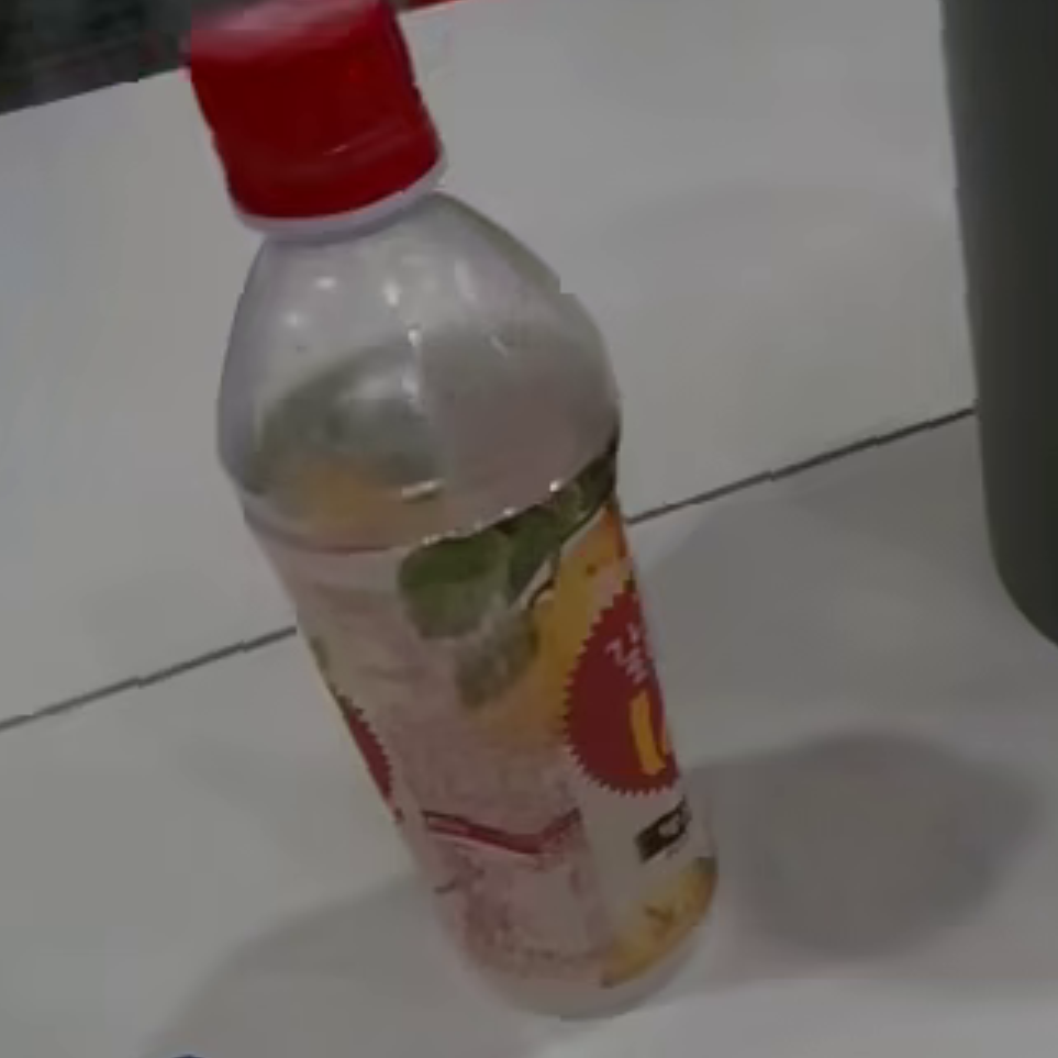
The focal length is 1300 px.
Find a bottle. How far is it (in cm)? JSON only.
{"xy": [430, 456], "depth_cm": 20.0}
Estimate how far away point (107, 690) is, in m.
0.413
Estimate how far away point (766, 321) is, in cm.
51.3
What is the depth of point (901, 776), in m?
0.346
